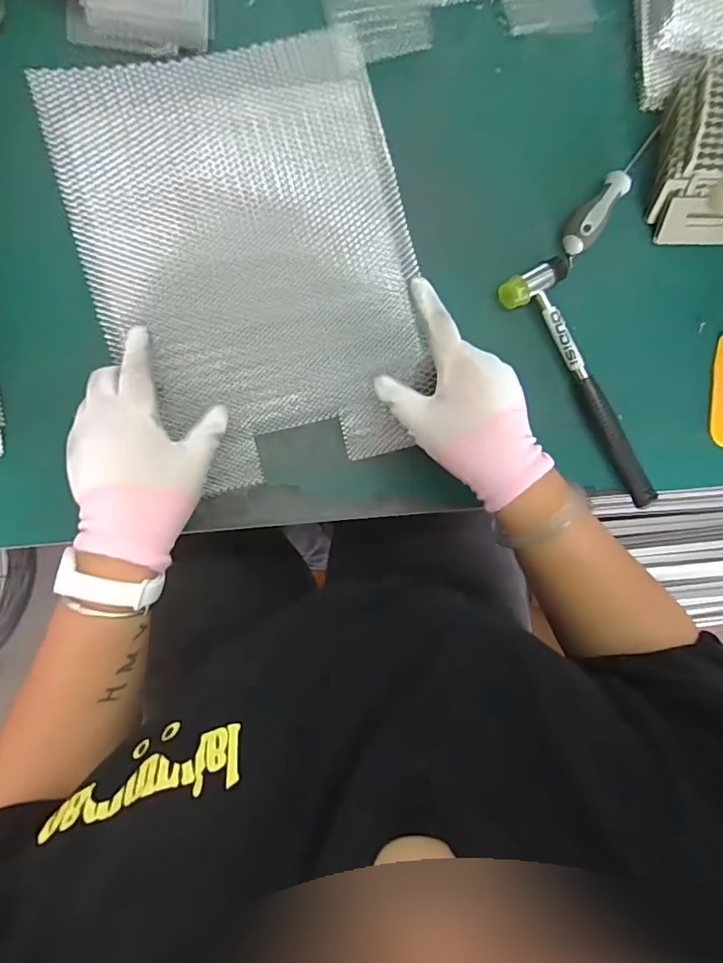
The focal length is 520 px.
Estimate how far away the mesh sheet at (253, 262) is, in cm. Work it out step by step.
Opposite edges: (156, 61), (262, 483)
Real size ≈ 35.5 cm
Size in the image = √((262 - 156)² + (483 - 61)²) = 435 px
Distance from the camera = focal length · real size / size in the image = 520 · 35.5 / 435 = 42.4 cm
